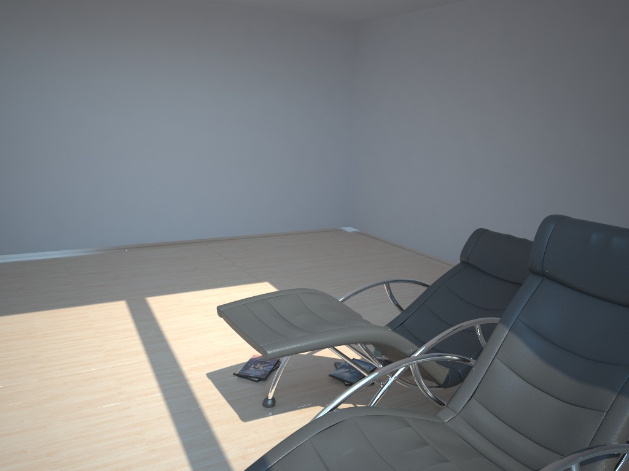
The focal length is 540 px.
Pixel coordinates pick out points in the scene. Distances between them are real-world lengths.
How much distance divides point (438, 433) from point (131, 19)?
225 inches

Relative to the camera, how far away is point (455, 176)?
623cm

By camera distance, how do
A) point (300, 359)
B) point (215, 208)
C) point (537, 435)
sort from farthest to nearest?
point (215, 208) → point (300, 359) → point (537, 435)

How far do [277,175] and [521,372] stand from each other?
551 centimetres

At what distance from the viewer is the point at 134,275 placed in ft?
18.2

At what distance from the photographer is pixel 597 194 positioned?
4767 millimetres

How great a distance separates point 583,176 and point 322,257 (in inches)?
116

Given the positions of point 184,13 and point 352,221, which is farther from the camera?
point 352,221

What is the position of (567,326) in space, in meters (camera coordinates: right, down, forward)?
(1.06, 0.38, 2.28)

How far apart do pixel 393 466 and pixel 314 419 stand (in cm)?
39

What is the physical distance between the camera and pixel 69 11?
5821 mm

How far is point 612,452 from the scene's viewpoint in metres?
1.77

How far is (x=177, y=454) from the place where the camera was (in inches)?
106

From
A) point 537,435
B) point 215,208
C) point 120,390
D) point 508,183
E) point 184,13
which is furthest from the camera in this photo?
point 215,208

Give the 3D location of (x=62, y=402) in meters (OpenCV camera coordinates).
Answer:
(-1.45, 0.96, 3.13)

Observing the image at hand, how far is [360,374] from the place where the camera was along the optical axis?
11.6 feet

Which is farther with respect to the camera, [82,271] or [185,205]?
[185,205]

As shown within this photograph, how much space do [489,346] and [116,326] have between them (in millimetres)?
2956

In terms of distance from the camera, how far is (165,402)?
3165mm

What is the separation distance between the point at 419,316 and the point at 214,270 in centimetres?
299

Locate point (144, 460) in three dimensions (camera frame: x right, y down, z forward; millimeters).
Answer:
(-825, 1090, 2638)

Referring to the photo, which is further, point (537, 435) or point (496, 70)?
point (496, 70)

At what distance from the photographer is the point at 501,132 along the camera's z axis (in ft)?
18.4
